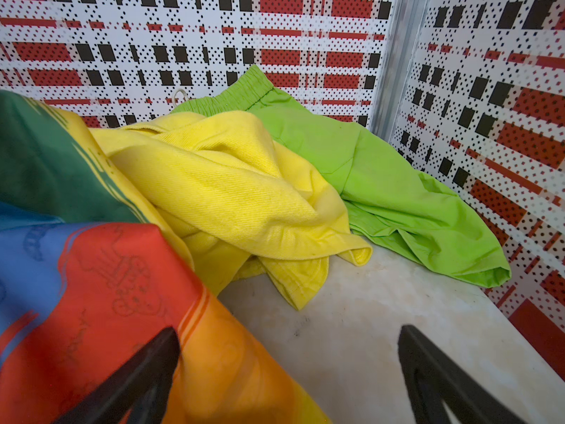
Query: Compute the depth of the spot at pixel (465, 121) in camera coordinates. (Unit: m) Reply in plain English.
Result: About 0.306 m.
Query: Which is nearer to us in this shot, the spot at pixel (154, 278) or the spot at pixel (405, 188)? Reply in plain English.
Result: The spot at pixel (154, 278) is in front.
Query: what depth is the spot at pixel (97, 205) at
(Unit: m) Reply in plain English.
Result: It's about 0.122 m away.
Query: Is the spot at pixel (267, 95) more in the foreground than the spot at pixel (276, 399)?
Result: No
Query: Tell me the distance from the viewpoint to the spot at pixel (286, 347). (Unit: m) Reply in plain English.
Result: That's 0.202 m.
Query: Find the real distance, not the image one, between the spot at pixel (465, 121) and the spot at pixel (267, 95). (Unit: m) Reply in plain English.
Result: It comes to 0.300 m.
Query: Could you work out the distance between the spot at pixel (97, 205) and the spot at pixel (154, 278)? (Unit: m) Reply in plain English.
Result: roughly 0.063 m
